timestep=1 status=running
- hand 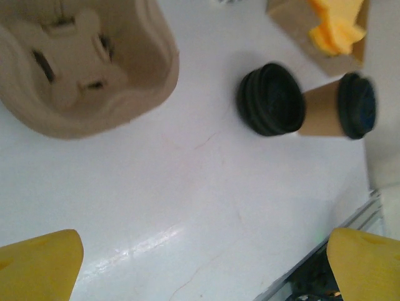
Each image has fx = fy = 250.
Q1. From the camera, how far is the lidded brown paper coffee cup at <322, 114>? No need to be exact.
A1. ~324 mm

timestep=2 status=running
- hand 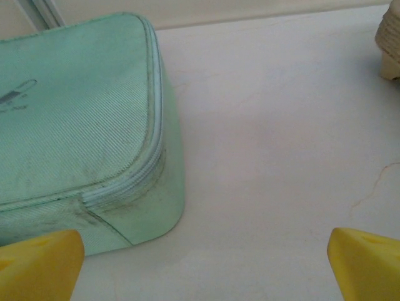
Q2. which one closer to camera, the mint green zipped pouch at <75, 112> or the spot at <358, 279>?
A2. the spot at <358, 279>

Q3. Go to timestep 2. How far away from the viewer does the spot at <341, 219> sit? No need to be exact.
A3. ~197 mm

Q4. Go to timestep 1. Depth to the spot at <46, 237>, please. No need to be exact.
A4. ~84 mm

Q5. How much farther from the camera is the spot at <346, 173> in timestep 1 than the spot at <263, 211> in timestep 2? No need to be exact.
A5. 297 mm

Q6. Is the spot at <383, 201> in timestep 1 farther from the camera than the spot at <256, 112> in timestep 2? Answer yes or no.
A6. yes

